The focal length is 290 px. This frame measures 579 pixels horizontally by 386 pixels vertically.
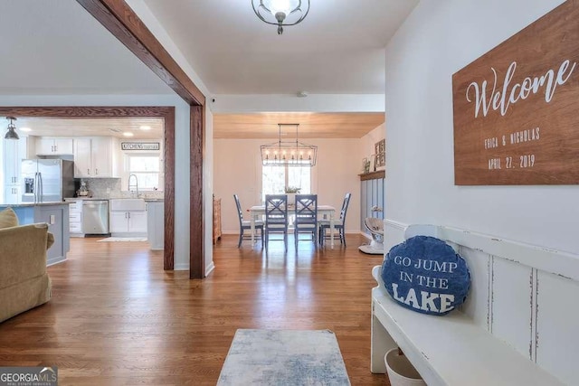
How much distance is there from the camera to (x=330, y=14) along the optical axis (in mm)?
2033

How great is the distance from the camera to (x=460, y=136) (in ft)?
4.59

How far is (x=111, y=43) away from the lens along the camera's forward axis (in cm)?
243

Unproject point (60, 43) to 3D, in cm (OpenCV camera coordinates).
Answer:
(-194, -126, 242)

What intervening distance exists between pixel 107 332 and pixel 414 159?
98.7 inches

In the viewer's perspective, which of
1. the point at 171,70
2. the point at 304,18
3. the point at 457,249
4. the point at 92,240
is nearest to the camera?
the point at 457,249

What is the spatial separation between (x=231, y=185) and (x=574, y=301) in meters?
6.44

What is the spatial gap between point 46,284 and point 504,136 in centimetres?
358

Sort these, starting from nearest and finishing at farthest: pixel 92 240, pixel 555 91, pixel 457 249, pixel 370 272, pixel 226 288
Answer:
pixel 555 91, pixel 457 249, pixel 226 288, pixel 370 272, pixel 92 240

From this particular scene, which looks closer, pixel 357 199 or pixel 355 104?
pixel 355 104

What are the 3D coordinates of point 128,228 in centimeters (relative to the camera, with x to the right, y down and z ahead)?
(-353, 77, 626)

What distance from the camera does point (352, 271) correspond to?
360cm

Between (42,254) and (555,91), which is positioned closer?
(555,91)

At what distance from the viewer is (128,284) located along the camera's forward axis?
3.14 m

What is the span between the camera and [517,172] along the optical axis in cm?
106

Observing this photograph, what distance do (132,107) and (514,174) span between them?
406cm

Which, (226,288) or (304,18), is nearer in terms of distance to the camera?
(304,18)

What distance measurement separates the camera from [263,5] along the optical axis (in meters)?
1.67

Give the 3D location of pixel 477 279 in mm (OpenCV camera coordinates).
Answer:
(868, 401, 1323)

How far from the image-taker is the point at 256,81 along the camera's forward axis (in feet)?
10.9

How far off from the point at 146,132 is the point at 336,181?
14.2 ft

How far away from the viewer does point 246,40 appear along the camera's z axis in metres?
2.38

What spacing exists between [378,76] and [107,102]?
135 inches
